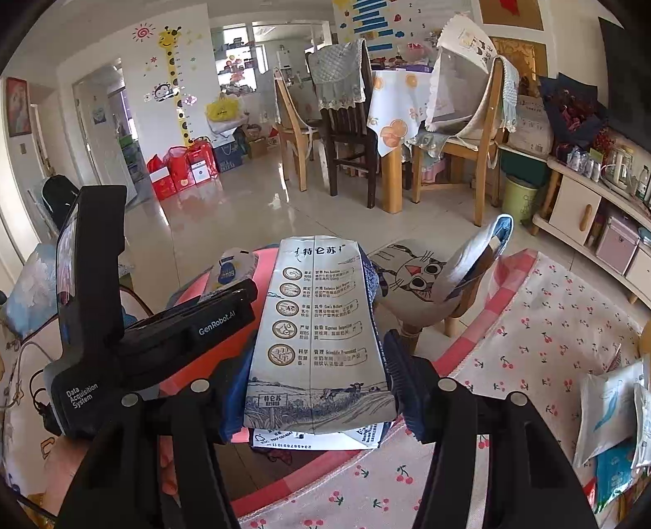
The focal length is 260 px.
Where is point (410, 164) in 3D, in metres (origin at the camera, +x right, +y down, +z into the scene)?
(0.504, -0.595, 1.379)

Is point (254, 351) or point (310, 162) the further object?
point (310, 162)

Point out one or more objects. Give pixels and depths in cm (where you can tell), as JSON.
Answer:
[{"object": "cherry-print table", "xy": [533, 328], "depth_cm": 22.3}, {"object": "flattened milk carton", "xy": [317, 328], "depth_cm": 11.2}, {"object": "cat-print chair", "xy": [429, 274]}, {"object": "bin", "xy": [225, 348]}]

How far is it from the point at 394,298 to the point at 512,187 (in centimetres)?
116.0

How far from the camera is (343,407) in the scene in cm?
8.1

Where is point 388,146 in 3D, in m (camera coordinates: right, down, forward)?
(0.305, -0.574, 1.121)

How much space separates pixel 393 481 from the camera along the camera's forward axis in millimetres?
140

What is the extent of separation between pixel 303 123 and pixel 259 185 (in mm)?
761

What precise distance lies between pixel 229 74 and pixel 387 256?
3.877m

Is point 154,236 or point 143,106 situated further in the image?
point 143,106

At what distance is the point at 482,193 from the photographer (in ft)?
3.554

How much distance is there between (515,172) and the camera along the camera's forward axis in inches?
41.99

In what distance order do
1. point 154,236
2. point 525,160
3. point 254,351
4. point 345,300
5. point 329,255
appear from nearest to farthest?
point 254,351 < point 345,300 < point 329,255 < point 525,160 < point 154,236

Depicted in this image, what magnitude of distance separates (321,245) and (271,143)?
337.4 cm

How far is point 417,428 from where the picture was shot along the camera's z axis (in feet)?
0.209

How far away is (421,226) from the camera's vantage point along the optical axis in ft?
4.108

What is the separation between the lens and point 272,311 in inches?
4.71

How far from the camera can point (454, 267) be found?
34.0 cm
